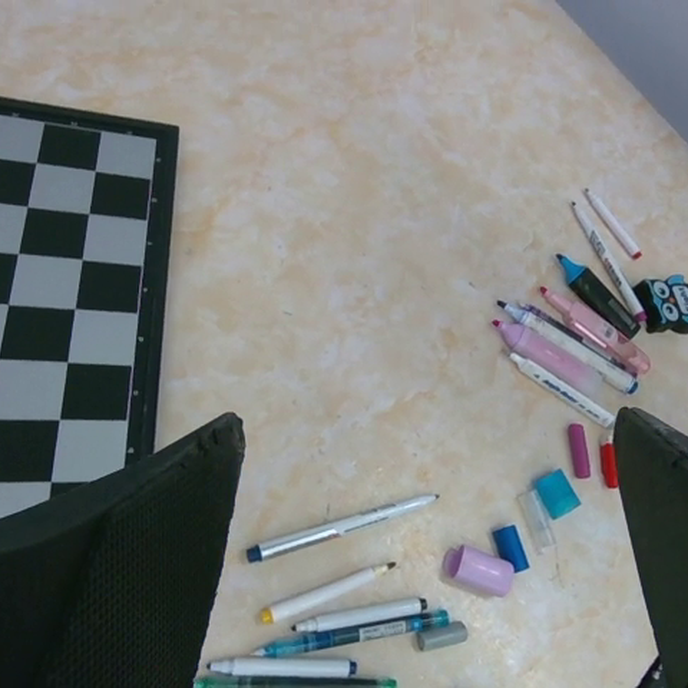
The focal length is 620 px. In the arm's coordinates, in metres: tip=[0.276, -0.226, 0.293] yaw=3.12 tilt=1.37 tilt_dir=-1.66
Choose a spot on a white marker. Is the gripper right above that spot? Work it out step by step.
White marker: at (318, 595)
Going straight down, the gripper lands at: (287, 578)
Offset right in the picture ≈ 0.019 m
Offset up in the picture ≈ -0.011 m
Picture right, in the arm's axes = (cos(yaw), sin(yaw)) = (cos(3.12), sin(3.12)) = (-1.000, 0.022)
Picture up, in the arm's axes = (-sin(yaw), cos(yaw)) = (-0.022, -1.000)
Move = offset right × picture right + offset up × picture up = 0.019 × (-1.000, 0.022) + (-0.011) × (-0.022, -1.000) = (-0.019, 0.011) m
Target = tip + move = (0.276, -0.226) + (-0.019, 0.011) = (0.257, -0.215) m
Distance to move = √((-0.019)² + 0.011²) = 0.022 m
Lined up (within 0.02 m)? 0.022 ≥ 0.02, so no
